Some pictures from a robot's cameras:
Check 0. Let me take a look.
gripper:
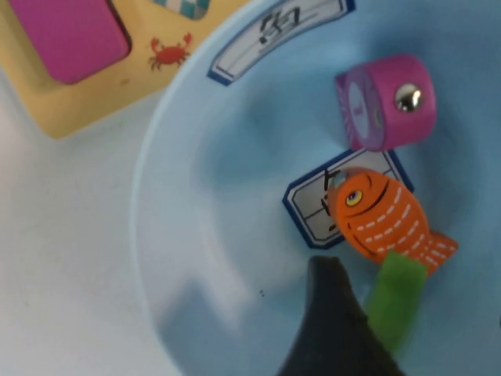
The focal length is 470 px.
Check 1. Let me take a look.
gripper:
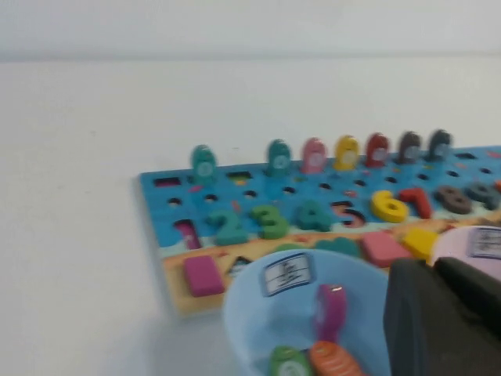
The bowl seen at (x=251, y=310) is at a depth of 313 mm.
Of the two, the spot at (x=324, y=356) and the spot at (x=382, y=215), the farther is the spot at (x=382, y=215).
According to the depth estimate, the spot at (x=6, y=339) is 301 mm from the camera.
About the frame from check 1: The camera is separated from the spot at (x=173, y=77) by 695 mm.
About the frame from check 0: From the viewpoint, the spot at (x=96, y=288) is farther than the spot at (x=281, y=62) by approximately 29 mm.
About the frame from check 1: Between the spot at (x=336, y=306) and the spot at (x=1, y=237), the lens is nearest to the spot at (x=336, y=306).
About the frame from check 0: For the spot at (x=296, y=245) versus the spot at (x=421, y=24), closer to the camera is the spot at (x=421, y=24).
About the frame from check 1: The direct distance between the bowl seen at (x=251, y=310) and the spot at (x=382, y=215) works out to 182 mm.
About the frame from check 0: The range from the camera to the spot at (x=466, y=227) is 154 mm.
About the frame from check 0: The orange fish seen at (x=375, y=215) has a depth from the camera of 151 mm.
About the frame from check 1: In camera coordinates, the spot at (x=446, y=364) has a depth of 68 mm.
